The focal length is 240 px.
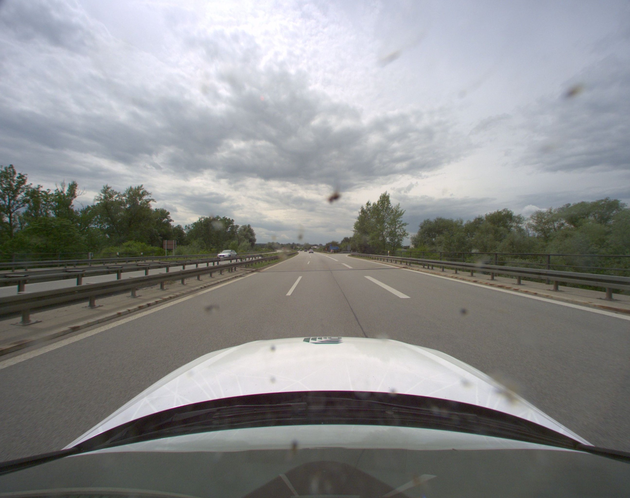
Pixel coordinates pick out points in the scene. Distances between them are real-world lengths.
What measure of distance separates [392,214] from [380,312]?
1390 inches

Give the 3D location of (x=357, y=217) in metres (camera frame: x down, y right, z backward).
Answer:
(-5.99, 7.72, -47.85)

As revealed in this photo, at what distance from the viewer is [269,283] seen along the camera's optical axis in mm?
11368

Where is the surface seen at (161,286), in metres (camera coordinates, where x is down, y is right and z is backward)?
(1.52, -6.21, -9.29)

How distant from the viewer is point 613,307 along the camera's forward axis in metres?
5.29

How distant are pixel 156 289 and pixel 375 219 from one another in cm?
3431

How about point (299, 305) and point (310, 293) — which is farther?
point (310, 293)

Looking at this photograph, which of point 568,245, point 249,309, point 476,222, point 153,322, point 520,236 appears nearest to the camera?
point 153,322

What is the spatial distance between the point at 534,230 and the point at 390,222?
101 feet

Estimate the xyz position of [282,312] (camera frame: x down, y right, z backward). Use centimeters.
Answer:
(162, -94, -591)

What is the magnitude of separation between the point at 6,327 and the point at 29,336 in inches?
28.9

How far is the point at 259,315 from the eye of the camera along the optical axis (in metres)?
5.67

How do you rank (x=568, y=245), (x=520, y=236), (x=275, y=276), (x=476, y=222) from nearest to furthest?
(x=275, y=276), (x=568, y=245), (x=520, y=236), (x=476, y=222)

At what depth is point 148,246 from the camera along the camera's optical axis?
34.9 meters

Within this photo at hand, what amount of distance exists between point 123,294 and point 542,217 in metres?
65.3

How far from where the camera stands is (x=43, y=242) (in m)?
38.1

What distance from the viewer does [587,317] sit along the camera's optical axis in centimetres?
482

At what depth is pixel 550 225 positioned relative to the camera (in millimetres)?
46859

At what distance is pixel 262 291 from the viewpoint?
9.12 metres

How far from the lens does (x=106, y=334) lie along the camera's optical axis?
4596 mm

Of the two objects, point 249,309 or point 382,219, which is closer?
point 249,309

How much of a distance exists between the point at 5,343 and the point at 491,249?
58640mm

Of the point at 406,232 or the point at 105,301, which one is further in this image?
the point at 406,232
